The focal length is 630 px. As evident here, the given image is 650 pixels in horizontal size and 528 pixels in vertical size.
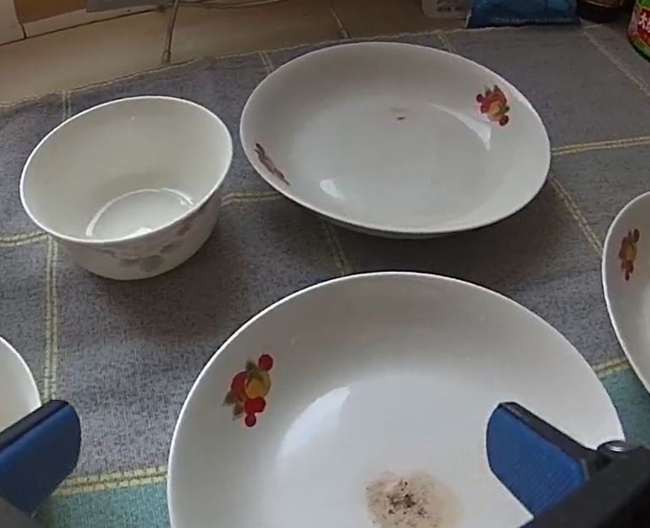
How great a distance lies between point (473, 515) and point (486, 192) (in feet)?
0.616

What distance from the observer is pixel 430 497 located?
244 millimetres

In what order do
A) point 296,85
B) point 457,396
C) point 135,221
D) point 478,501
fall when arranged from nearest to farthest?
point 478,501 < point 457,396 < point 135,221 < point 296,85

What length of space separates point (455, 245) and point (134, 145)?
0.188 meters

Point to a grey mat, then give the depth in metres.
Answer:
[158,291], 0.317 metres

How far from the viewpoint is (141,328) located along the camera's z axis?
0.302m

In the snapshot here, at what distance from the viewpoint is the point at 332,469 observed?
25.2cm

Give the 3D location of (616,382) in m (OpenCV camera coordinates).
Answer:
(0.145, 0.058, 0.284)

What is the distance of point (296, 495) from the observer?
24.4cm

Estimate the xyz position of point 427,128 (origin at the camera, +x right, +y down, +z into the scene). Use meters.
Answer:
(0.066, -0.087, 0.397)

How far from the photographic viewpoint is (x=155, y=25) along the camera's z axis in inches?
19.87

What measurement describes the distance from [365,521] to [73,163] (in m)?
0.242

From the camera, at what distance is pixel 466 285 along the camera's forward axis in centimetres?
28.0

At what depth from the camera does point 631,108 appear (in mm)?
436

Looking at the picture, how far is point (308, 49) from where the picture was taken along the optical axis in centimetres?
46.9

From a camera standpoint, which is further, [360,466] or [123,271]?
[123,271]

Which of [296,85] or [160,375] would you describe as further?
[296,85]

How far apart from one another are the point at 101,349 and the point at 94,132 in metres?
0.126
